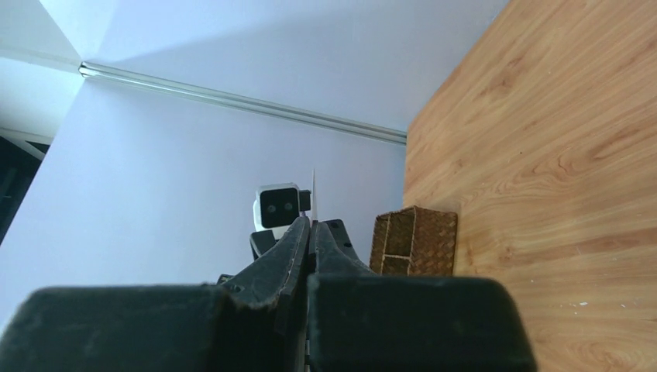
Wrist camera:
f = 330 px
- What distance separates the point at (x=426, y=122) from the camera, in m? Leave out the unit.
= 0.840
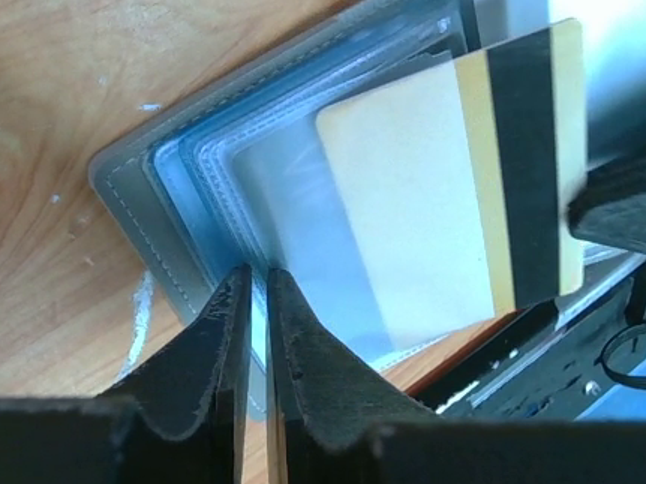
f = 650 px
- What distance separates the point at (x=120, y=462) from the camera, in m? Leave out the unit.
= 0.032
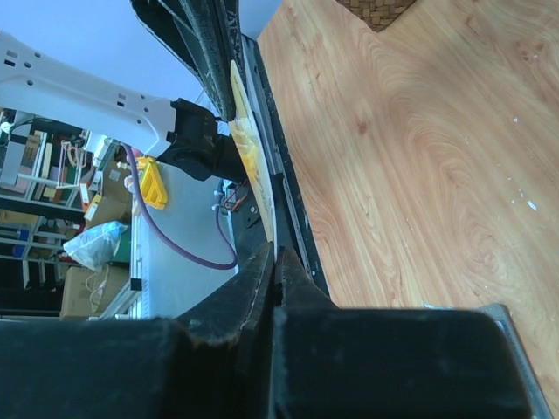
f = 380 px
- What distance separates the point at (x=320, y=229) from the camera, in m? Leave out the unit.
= 0.438
